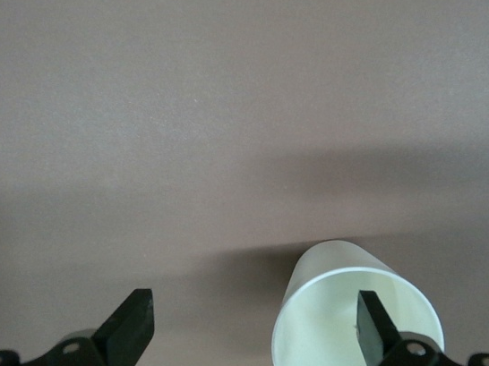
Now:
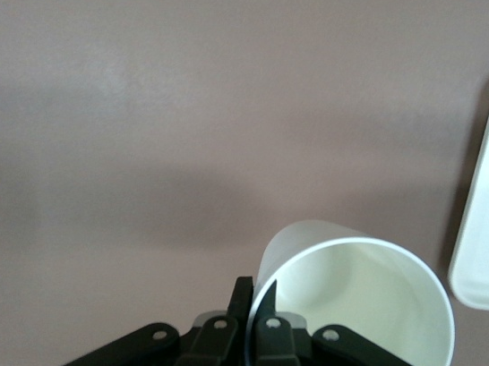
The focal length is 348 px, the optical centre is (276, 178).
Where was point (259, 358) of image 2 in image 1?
on the gripper
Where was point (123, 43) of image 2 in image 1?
out of view
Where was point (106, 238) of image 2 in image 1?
[289, 130]
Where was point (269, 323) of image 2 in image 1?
on the gripper
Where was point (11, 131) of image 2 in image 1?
out of view
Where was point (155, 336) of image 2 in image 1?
on the gripper
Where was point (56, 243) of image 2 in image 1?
[220, 152]
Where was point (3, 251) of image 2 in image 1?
[146, 176]
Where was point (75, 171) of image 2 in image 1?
[239, 39]
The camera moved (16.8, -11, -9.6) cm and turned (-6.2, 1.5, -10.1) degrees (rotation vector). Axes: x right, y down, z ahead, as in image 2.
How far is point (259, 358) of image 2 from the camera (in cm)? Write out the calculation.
Match in image 1: it moves with the camera, so can't triangulate
Depth by eye ≈ 9.3 cm
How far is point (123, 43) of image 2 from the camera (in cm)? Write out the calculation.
Match in image 1: out of view, so can't triangulate
Depth by eye ≈ 28.4 cm
